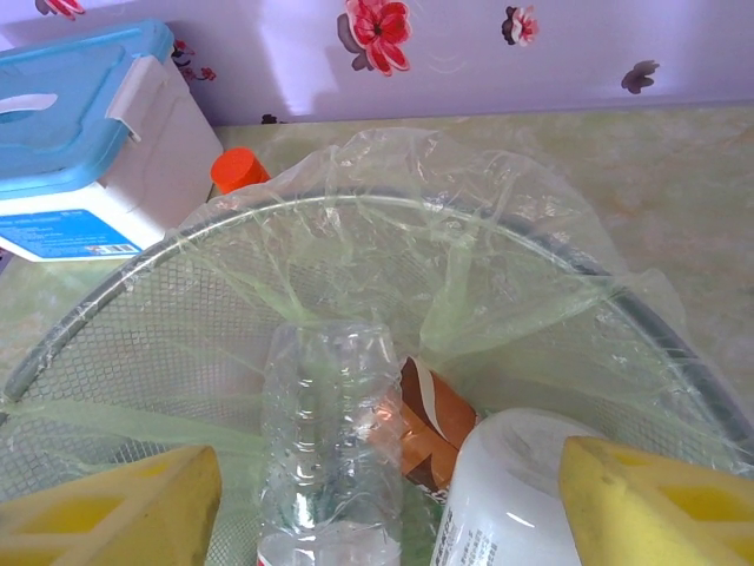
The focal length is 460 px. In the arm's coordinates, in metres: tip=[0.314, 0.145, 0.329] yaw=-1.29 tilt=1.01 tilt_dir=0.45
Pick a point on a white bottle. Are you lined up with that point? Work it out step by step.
White bottle: at (518, 501)
Where the gripper would land if it went straight down: (455, 509)
Error right in the picture ≈ 0.023 m
Error up in the picture ≈ 0.001 m
Picture right, in the arm's axes = (cos(yaw), sin(yaw)) = (cos(-1.29), sin(-1.29)) = (0.277, -0.961)
Picture up, in the arm's axes = (-sin(yaw), cos(yaw)) = (0.961, 0.277)
Move = error right × picture right + error up × picture up = 0.023 × (0.277, -0.961) + 0.001 × (0.961, 0.277) = (0.007, -0.022) m
Target = tip + move = (0.314, 0.145) + (0.007, -0.022) = (0.321, 0.123) m
Length of the move = √(0.007² + (-0.022)²) = 0.023 m
Lined up (within 0.02 m)? 0.023 ≥ 0.02, so no
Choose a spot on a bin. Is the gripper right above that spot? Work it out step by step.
Bin: at (153, 318)
Where the gripper would land if it went straight down: (455, 509)
Error right in the picture ≈ -0.116 m
Error up in the picture ≈ 0.074 m
Picture right, in the arm's axes = (cos(yaw), sin(yaw)) = (cos(-1.29), sin(-1.29)) = (0.277, -0.961)
Picture up, in the arm's axes = (-sin(yaw), cos(yaw)) = (0.961, 0.277)
Move = error right × picture right + error up × picture up = -0.116 × (0.277, -0.961) + 0.074 × (0.961, 0.277) = (0.039, 0.132) m
Target = tip + move = (0.314, 0.145) + (0.039, 0.132) = (0.353, 0.277) m
Length of the move = √(0.039² + 0.132²) = 0.138 m
Lined up (within 0.02 m)? 0.138 ≥ 0.02, so no
